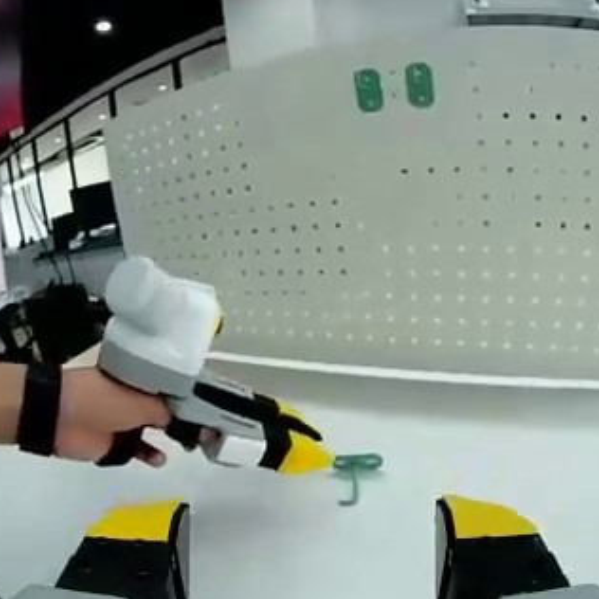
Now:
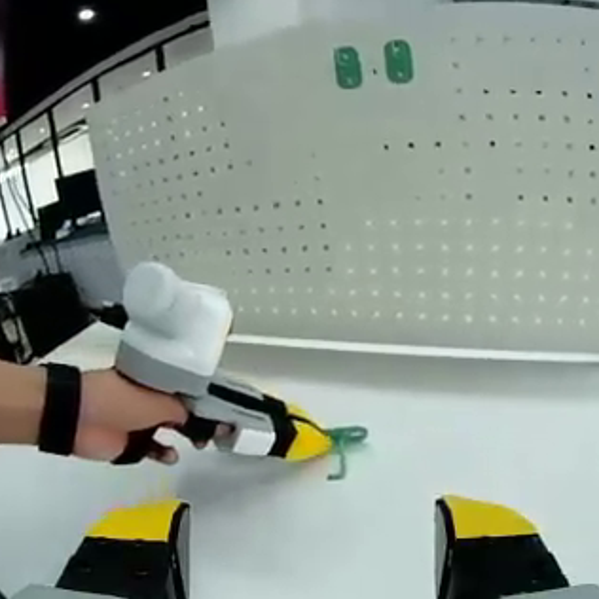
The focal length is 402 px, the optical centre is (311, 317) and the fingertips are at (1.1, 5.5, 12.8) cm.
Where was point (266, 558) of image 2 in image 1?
[271, 577]
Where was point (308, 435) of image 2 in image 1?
[303, 447]
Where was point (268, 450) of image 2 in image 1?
[258, 460]
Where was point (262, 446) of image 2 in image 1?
[252, 455]
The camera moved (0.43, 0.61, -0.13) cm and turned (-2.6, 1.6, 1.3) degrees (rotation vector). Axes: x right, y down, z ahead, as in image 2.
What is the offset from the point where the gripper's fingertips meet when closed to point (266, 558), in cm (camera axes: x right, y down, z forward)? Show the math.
Match in image 1: (271, 577)
Lens distortion: too large to triangulate
Depth ≈ 23.7 cm
Right of the camera ≈ -3.1 cm
Down from the camera ≈ 16.4 cm
From the fingertips = (right, down, depth) − fingertips = (-3.1, 16.4, 23.7) − (1.1, 5.5, 12.8) = (-4.2, 10.9, 10.9) cm
Between the fingers? no
